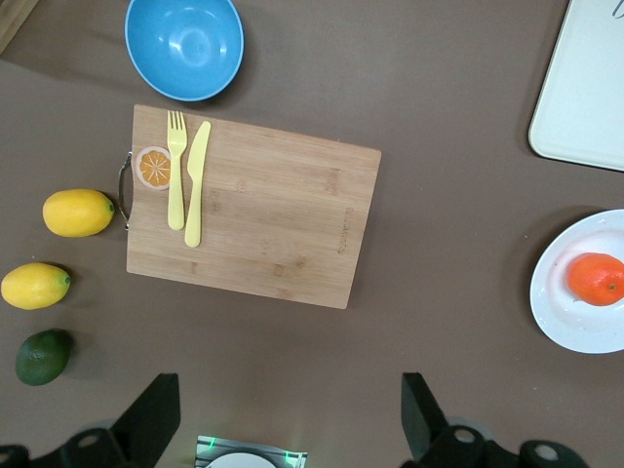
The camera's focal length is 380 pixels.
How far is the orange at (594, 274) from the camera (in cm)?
55.9
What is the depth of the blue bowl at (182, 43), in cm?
43.7
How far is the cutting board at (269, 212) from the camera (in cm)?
52.4
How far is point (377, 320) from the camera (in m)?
0.587
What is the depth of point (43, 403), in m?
0.628
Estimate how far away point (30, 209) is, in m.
0.537
